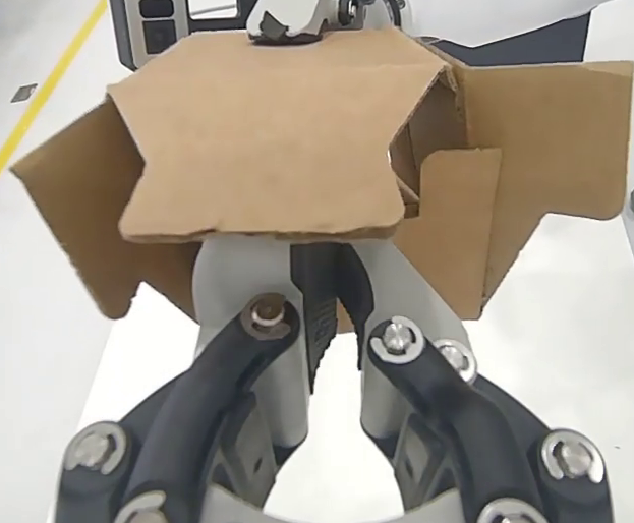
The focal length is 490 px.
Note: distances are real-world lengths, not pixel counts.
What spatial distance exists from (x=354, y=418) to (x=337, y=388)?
0.04 m

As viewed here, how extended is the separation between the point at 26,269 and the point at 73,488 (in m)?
1.87

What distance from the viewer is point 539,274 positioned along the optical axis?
1.631 feet

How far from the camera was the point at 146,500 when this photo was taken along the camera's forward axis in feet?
0.24

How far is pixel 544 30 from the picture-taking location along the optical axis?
1.09m

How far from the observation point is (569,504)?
0.07 meters

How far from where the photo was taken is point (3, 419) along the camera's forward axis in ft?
4.62

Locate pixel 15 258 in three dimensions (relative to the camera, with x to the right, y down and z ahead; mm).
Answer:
(-1068, -8, 1727)

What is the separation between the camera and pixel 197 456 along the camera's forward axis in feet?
0.26

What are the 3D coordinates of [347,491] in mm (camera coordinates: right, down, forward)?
(28, 207, 456)

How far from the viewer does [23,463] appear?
4.354 ft

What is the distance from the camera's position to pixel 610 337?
0.45 m

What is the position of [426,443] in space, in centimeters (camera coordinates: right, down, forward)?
(1.9, 3.1, 8.7)

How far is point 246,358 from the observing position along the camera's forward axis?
9.4cm

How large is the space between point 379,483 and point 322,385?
10.7 cm
